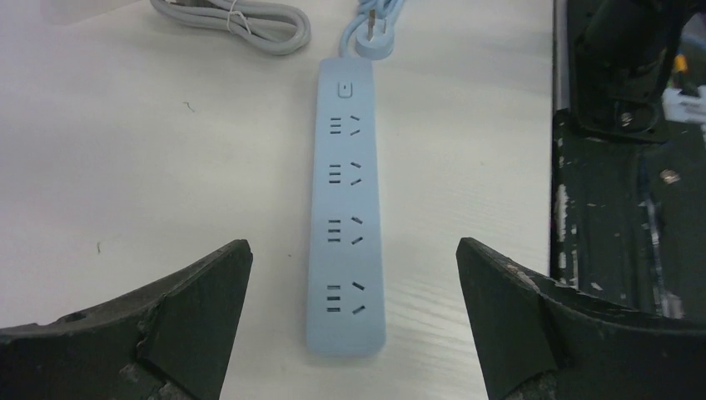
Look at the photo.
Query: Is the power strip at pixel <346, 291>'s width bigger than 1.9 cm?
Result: yes
